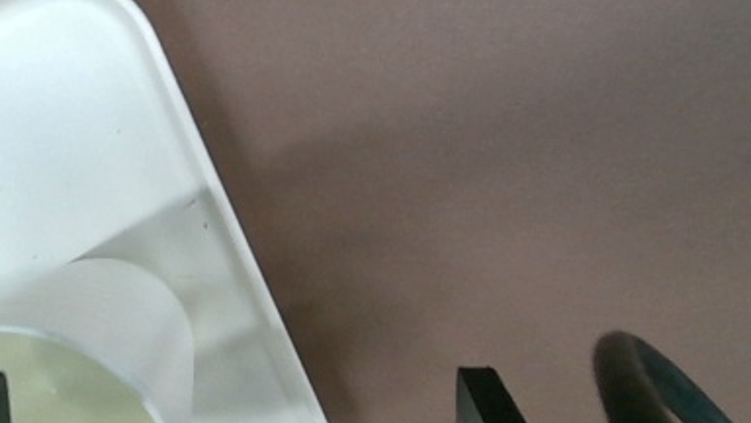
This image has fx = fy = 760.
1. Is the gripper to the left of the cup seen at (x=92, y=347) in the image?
nope
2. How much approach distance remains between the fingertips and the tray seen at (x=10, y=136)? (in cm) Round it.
8cm
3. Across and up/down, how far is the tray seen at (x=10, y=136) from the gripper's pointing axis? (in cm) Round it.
left: 7cm, then up: 4cm
